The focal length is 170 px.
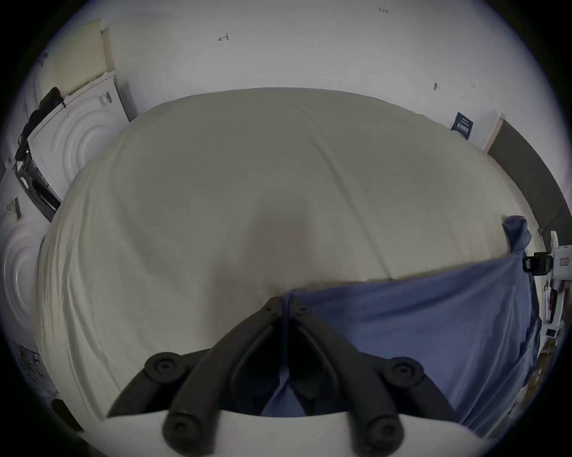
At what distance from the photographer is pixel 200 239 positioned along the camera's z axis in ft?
0.446

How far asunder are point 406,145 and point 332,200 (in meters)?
0.251

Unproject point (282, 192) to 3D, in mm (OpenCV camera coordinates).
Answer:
(-4, -37, 164)

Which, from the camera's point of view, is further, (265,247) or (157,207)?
(157,207)

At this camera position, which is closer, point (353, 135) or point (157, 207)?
point (157, 207)

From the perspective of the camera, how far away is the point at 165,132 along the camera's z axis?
0.931ft

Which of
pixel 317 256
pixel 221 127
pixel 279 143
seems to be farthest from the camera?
pixel 221 127

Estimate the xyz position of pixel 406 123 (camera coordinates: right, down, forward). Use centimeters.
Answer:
(34.9, -30.9, 34.4)

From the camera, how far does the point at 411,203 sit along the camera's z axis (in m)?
0.163

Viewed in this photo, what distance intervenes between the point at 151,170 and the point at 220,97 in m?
0.444

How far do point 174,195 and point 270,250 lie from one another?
135 mm

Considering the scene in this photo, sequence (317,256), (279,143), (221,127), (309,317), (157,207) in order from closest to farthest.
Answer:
(309,317), (317,256), (157,207), (279,143), (221,127)

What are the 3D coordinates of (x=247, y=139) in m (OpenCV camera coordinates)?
(-0.060, -0.137, 0.228)

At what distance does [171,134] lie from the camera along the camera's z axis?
271 mm

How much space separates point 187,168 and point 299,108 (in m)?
0.285

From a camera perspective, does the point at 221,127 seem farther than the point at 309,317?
Yes

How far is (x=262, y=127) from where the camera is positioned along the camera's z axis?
0.253m

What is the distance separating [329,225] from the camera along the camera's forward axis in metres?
0.144

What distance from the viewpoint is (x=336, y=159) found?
19.8cm

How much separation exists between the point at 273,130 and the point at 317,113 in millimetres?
134

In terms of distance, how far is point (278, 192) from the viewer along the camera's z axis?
164mm

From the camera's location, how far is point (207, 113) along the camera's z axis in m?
0.328

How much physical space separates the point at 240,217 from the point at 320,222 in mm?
71
